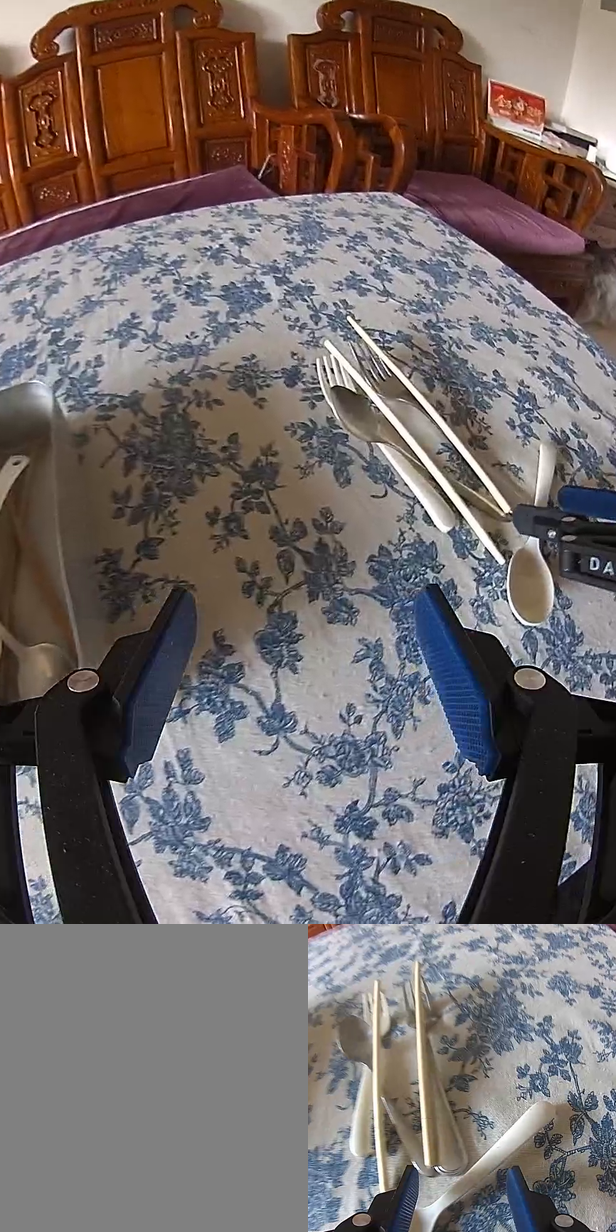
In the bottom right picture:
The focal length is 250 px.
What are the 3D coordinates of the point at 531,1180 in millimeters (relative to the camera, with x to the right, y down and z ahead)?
(38, 55, 123)

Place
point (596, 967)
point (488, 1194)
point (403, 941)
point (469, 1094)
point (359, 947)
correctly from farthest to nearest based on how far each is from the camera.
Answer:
1. point (359, 947)
2. point (403, 941)
3. point (596, 967)
4. point (469, 1094)
5. point (488, 1194)

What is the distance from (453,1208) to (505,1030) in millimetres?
134

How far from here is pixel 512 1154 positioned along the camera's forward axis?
133 millimetres

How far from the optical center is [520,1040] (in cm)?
18.3

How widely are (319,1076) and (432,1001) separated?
0.402ft

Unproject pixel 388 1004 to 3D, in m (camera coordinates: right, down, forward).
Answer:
(-0.073, -0.075, 0.235)

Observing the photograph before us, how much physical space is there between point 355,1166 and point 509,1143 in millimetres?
97

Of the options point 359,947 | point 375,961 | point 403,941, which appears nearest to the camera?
point 375,961

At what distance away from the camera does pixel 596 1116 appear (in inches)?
5.48

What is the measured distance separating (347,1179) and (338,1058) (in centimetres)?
11.1

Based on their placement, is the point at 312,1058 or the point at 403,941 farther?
the point at 403,941

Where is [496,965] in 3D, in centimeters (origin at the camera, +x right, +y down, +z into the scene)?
(3.7, -12.4, 25.3)

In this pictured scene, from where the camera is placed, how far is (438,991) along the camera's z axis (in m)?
0.235

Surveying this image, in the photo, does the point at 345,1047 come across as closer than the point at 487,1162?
No

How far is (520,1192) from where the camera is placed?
9.1 centimetres

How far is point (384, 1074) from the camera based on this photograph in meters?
0.181

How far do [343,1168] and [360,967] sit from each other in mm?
283

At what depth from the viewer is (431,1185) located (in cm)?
12.9

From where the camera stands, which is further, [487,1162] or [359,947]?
[359,947]

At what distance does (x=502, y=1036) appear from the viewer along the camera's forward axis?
0.187 metres

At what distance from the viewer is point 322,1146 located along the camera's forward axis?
0.153 metres

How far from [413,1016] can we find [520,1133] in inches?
5.54
